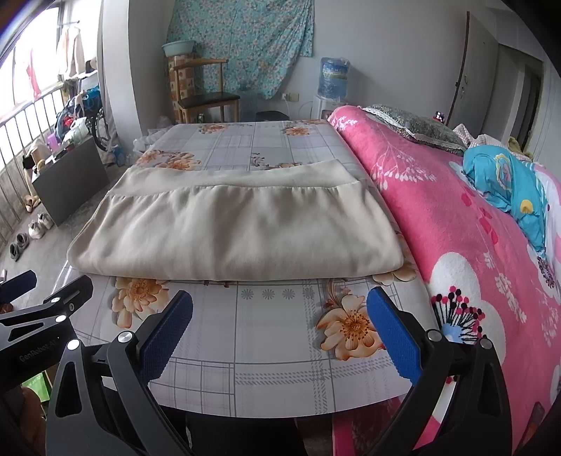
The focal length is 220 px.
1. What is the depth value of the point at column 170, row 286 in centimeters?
about 25.0 centimeters
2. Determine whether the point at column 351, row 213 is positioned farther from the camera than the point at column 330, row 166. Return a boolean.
false
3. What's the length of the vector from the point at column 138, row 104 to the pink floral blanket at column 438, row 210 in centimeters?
about 194.8 centimeters
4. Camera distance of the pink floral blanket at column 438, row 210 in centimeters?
about 33.0 centimeters
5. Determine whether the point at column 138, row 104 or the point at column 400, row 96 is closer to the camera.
the point at column 138, row 104
